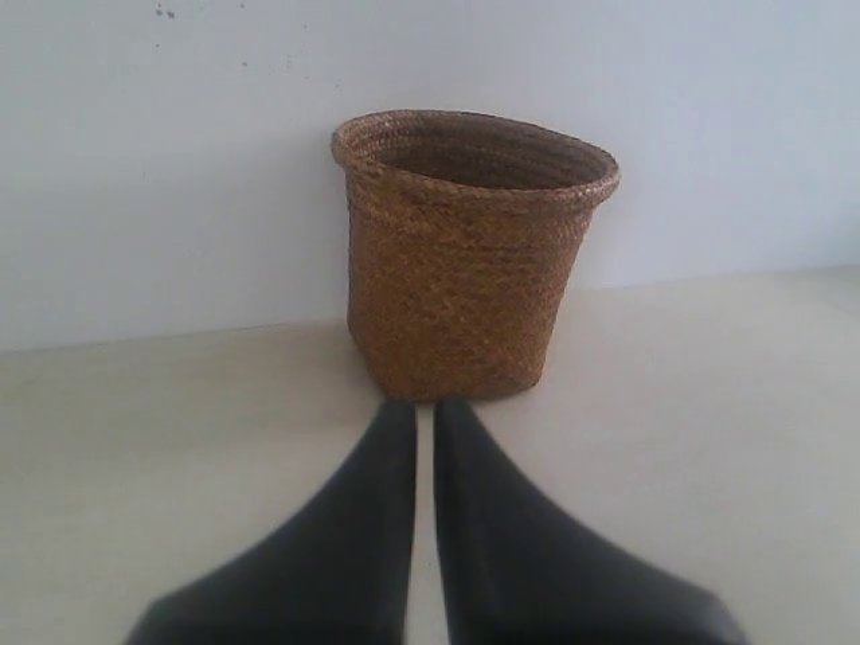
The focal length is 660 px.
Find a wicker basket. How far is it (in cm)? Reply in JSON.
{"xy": [473, 207], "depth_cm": 48.5}
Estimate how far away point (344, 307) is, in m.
0.757
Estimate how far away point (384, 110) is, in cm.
63.9
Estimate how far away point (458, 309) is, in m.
0.554
